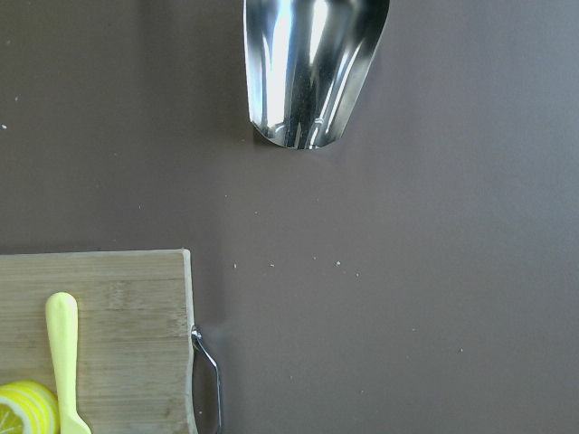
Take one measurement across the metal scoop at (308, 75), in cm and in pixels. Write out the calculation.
True size: about 8.7 cm
Edge pixels: (245, 75), (367, 75)
Size in pixels = 367 - 245 = 122 px
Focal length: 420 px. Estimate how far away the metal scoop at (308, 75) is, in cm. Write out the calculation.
Depth = focal length * true size / size in pixels = 420 * 8.7 / 122 = 30.0 cm
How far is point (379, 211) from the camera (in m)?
0.324
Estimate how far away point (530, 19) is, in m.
0.314
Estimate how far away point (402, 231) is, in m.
0.325
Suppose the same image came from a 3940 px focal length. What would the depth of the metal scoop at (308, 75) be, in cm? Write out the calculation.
Depth = focal length * true size / size in pixels = 3940 * 8.7 / 122 = 281.0 cm
